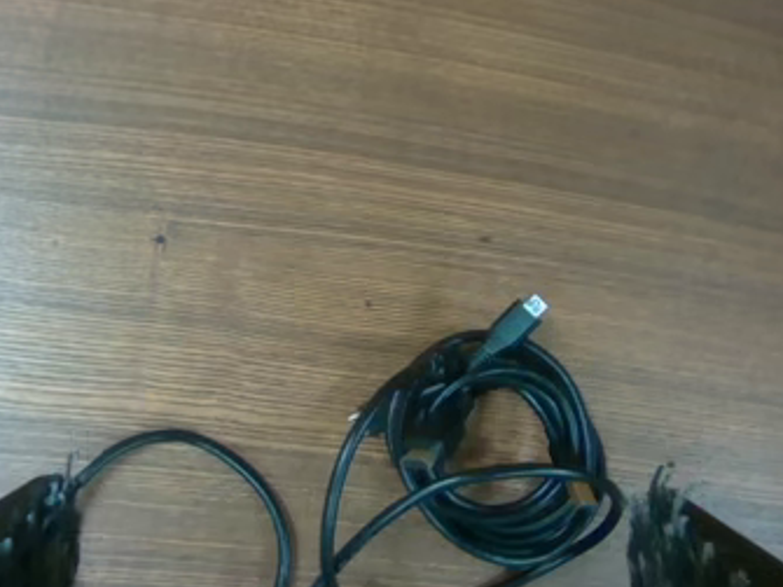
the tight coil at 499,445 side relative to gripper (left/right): right
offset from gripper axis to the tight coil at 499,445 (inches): 2.6 to the right, 7.1 down
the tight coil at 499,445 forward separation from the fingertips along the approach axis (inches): 9.0
